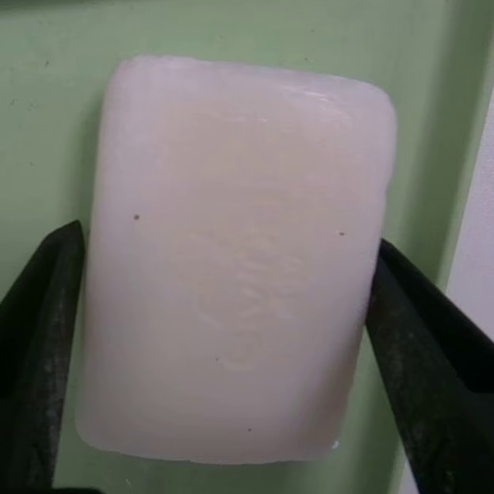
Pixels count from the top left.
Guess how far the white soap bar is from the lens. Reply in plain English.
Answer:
Roughly 104mm from the viewpoint.
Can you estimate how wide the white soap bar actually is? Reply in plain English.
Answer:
I'd put it at 59mm.
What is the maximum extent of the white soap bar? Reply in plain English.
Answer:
Around 84mm long.
